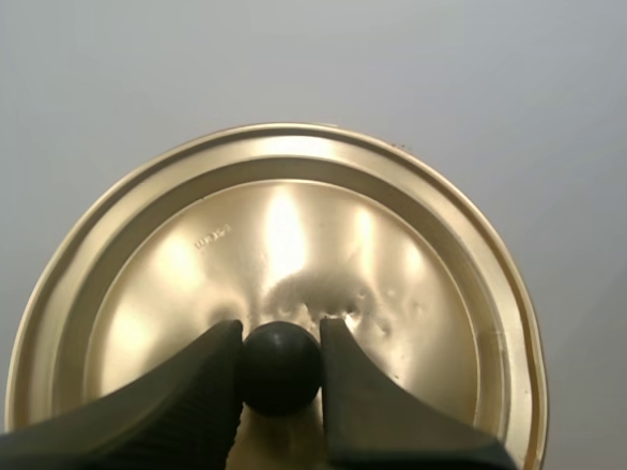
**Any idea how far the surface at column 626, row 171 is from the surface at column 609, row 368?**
Best guess: 0.209 m.

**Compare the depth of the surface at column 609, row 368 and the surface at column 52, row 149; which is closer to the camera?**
The surface at column 52, row 149 is closer.

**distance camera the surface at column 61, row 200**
0.345 m from the camera.

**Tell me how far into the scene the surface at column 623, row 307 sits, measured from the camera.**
0.419 m from the camera.

